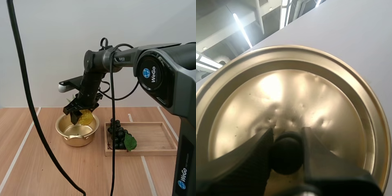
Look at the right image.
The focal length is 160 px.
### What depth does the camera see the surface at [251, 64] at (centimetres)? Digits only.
15.5

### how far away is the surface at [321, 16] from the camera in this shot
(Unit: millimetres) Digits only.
475

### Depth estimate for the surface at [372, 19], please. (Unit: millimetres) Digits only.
488

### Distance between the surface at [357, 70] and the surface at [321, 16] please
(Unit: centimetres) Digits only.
19.5

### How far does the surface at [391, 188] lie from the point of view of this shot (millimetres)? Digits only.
523

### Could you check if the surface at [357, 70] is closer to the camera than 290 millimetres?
no

